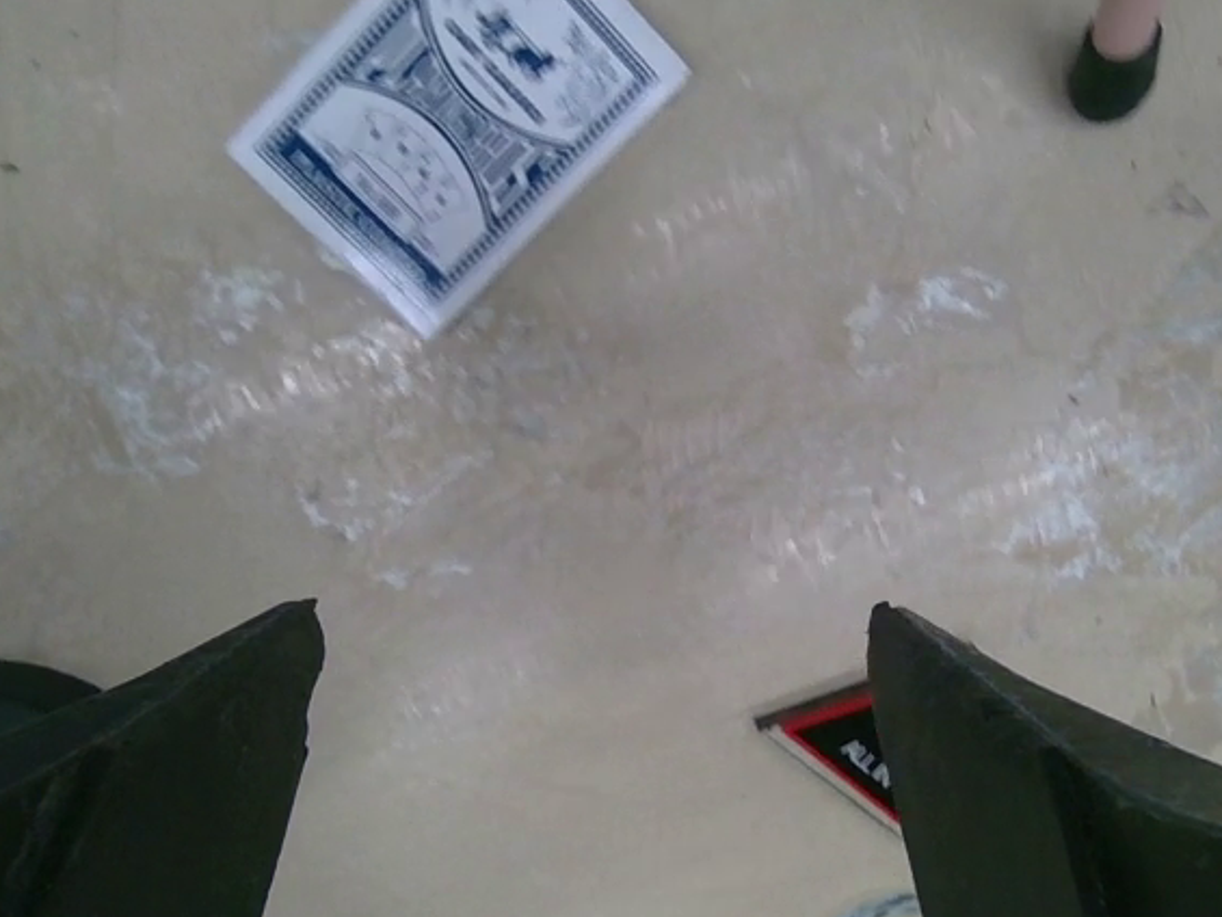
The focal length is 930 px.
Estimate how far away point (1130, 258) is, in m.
0.26
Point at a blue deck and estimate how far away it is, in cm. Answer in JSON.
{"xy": [459, 126], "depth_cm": 21.8}
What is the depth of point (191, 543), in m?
0.26
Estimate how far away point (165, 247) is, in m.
0.24
